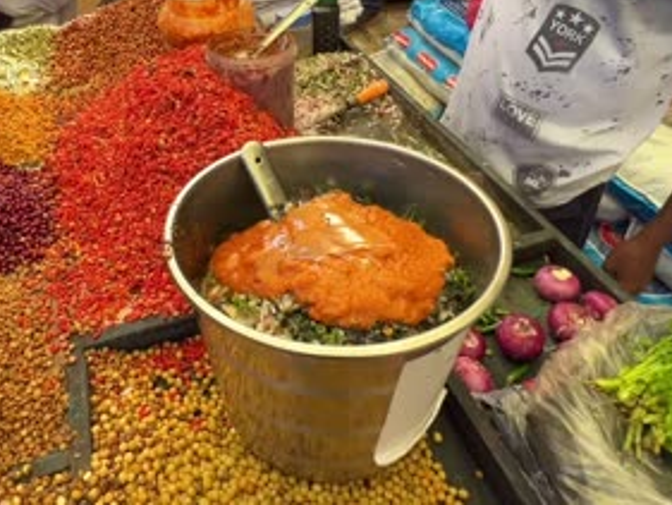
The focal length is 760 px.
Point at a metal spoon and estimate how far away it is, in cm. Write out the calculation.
Position in the image: (264, 178)
Edges: (247, 142), (280, 216)
Span in the image = √((280 − 247)² + (216 − 142)²) = 81 px
True span ≈ 7.7 cm
Depth = focal length × true span / span in the image = 760 × 7.7 / 81 = 72.2 cm
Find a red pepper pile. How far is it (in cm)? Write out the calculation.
Position in the image: (137, 185)
Edges: (68, 329), (202, 49)
Span in the image = √((202 − 68)² + (329 − 49)²) = 310 px
True span ≈ 40.2 cm
Depth = focal length × true span / span in the image = 760 × 40.2 / 310 = 98.6 cm
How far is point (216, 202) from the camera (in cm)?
73.0
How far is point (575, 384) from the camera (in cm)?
68.0
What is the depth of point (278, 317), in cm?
63.6
